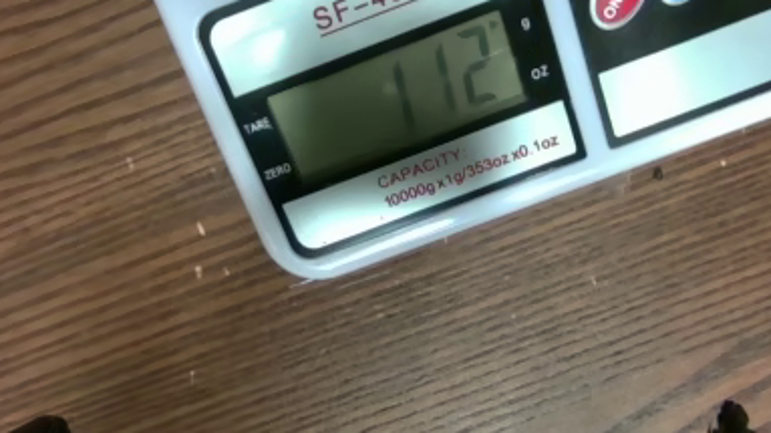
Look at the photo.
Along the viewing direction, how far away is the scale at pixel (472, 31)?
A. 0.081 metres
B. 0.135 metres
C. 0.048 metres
B.
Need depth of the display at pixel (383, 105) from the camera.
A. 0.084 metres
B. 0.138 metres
B.
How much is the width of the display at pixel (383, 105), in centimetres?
2.0 centimetres.
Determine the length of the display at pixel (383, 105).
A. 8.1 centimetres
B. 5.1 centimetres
B.
